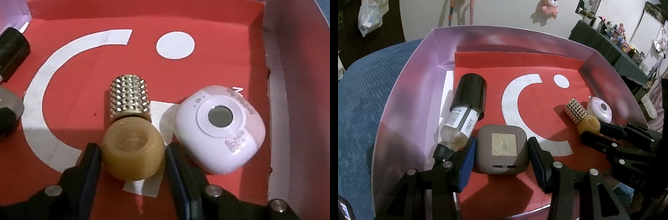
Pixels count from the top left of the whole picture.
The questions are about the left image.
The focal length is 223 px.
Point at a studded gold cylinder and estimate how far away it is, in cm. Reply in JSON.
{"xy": [130, 97], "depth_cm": 13.2}
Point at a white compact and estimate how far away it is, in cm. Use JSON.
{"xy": [221, 130], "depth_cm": 10.6}
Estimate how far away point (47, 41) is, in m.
0.218
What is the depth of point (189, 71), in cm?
16.5
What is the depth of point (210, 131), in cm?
10.7
